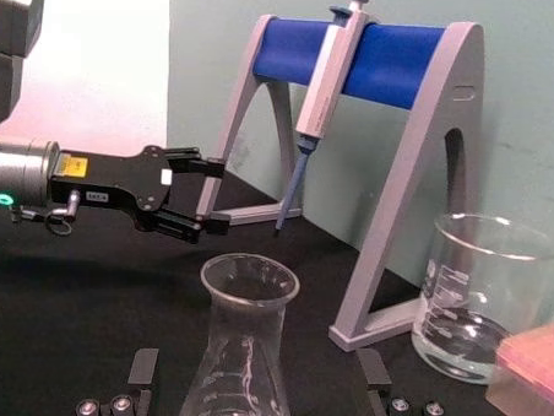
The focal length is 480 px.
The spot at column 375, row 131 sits 23.2 inches from the camera.
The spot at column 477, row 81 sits 15.5 inches from the camera.
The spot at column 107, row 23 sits 39.4 inches from the camera.
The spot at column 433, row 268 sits 16.0 inches from the camera.
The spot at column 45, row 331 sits 15.3 inches from the camera.
